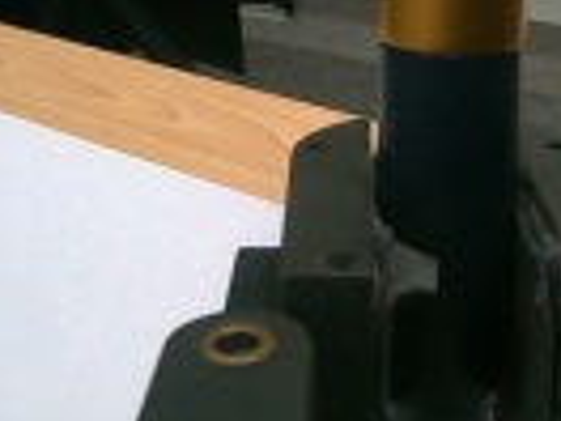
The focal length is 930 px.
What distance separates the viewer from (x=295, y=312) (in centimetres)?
7.8

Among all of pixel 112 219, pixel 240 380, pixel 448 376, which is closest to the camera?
pixel 240 380

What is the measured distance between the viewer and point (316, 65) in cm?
188.0

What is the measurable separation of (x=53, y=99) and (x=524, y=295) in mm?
464

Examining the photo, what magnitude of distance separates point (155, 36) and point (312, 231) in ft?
5.068

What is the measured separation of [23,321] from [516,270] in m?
0.278

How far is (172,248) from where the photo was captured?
36.2cm

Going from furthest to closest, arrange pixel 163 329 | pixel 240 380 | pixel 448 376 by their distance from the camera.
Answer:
1. pixel 163 329
2. pixel 448 376
3. pixel 240 380

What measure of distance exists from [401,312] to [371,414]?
0.035ft

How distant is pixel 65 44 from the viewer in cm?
57.6

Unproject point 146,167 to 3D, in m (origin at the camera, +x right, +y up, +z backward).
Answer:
(-0.058, 0.019, -0.411)

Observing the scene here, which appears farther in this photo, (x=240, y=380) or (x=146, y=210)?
(x=146, y=210)

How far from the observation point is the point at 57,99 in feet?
1.703

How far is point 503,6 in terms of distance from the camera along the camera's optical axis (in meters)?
0.083

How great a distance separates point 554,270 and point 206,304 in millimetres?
263

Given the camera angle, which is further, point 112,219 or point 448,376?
point 112,219

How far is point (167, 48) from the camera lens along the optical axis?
5.198ft

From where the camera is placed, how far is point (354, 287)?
77 mm

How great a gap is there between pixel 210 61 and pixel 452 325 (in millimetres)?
1498

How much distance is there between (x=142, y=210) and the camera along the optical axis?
0.385 meters

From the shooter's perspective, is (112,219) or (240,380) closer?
(240,380)

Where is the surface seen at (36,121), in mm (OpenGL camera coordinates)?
(-130, 48, -504)

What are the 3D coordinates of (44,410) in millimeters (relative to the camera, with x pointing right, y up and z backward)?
(-74, -63, -303)
